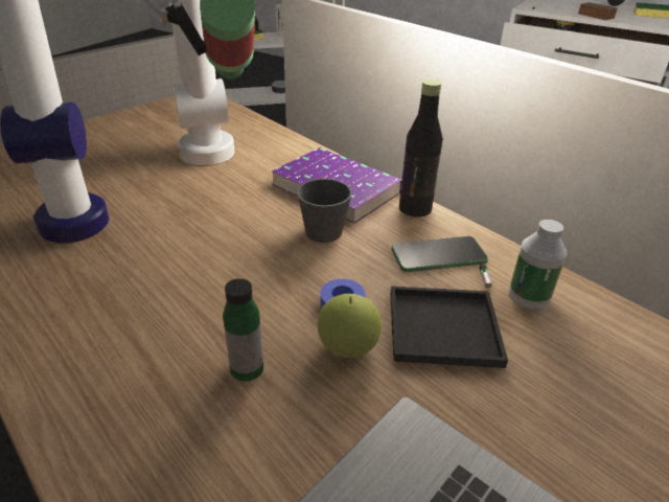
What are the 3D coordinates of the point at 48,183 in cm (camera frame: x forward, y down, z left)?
(82.3, -10.6, 44.9)

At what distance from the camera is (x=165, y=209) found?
3.136 feet

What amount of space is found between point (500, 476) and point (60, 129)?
73.5 cm

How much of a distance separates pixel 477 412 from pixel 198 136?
75.7 cm

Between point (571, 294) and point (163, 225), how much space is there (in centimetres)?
66.1

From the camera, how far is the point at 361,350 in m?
0.65

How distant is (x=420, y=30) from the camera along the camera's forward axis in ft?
3.99

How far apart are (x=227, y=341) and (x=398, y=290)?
0.27m

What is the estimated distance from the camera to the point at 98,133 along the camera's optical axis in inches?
47.69

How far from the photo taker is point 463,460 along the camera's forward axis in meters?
0.56

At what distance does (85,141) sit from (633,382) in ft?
2.81

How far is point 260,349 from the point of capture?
0.64m

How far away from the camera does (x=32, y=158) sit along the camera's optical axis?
2.597ft

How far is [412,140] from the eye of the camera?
0.88 meters

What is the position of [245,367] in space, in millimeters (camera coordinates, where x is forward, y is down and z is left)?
(633, 139, 107)

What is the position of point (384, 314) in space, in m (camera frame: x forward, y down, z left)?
(0.751, 0.088, -0.069)

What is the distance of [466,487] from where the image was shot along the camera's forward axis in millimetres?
535
